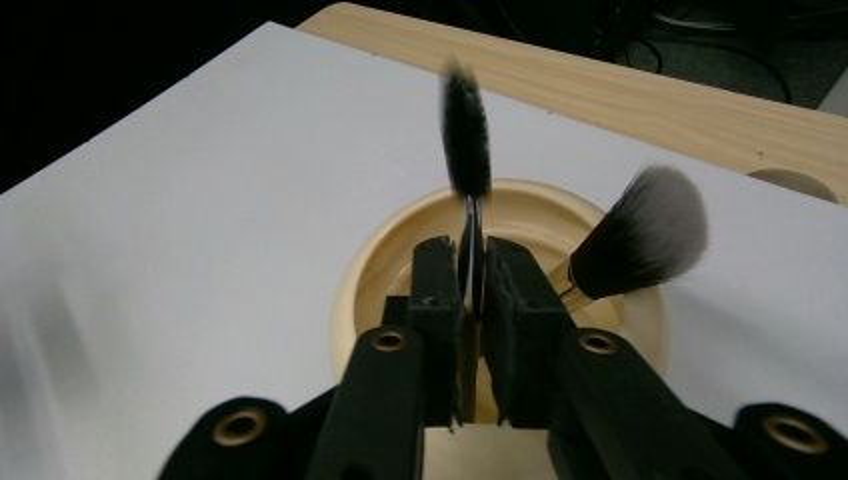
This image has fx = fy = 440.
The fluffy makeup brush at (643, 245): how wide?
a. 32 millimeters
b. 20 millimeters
b. 20 millimeters

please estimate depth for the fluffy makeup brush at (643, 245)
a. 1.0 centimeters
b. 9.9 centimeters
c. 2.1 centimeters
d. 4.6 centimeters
b. 9.9 centimeters

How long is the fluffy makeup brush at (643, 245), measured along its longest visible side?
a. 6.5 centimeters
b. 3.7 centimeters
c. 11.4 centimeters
b. 3.7 centimeters

